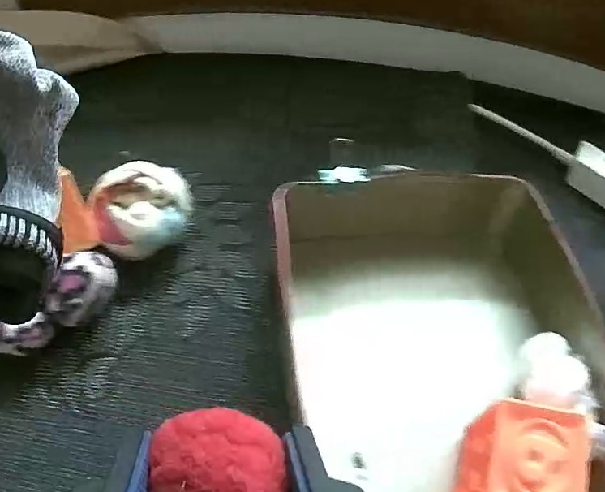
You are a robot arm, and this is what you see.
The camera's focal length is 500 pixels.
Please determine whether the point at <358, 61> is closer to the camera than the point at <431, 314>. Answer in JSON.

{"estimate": false}

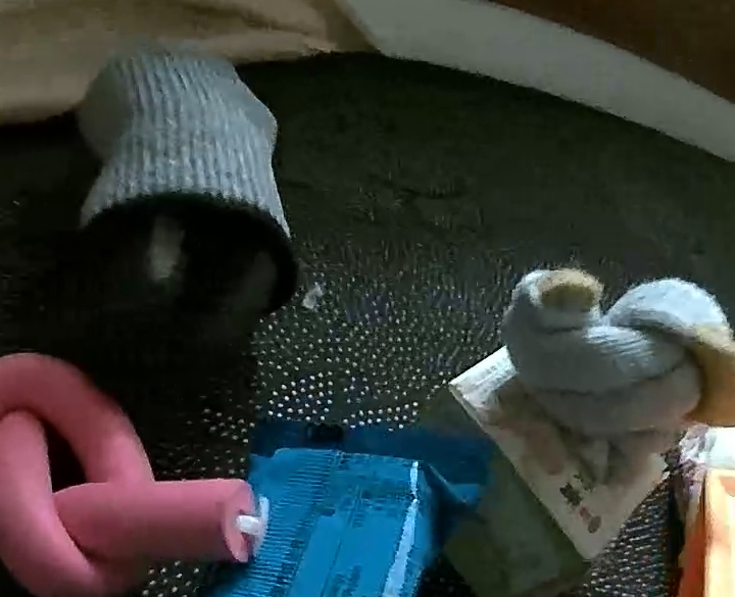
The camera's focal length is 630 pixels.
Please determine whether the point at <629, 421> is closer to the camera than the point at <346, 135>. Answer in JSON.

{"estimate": true}

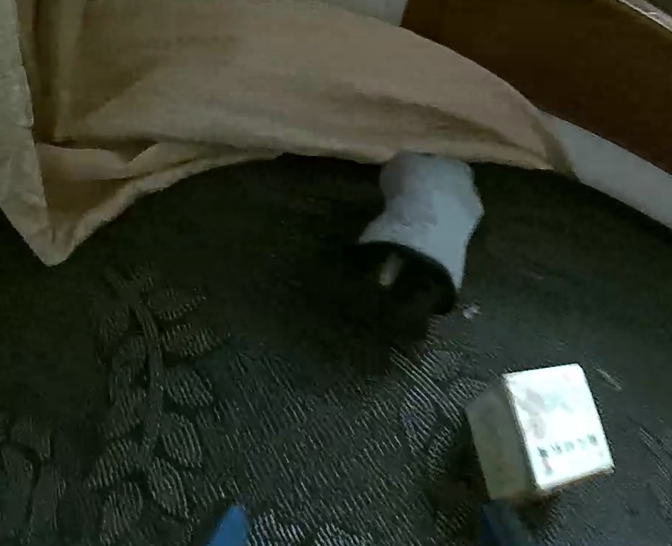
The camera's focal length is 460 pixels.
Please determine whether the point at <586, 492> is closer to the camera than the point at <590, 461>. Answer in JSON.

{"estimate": false}

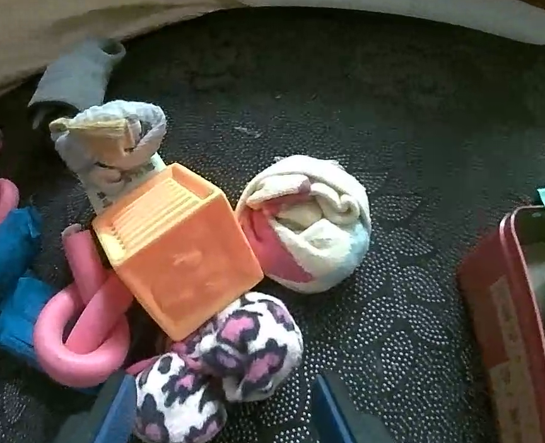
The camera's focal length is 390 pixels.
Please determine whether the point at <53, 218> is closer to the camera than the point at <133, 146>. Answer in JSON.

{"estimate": false}

